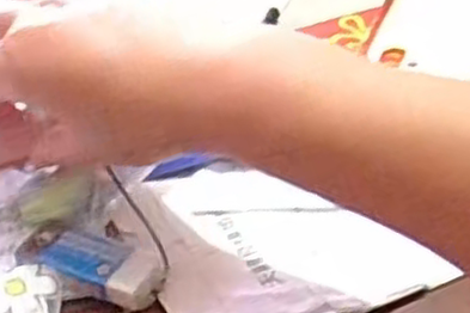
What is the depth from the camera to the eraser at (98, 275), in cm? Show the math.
Edges: (38, 255), (161, 285)
Real span across the line of sight ≈ 5.3 cm
Apparent span = √((161 − 38)² + (285 − 255)²) = 127 px
Focal length ≈ 850 px
Depth = focal length × real span ÷ apparent span = 850 × 5.3 ÷ 127 = 35.5 cm
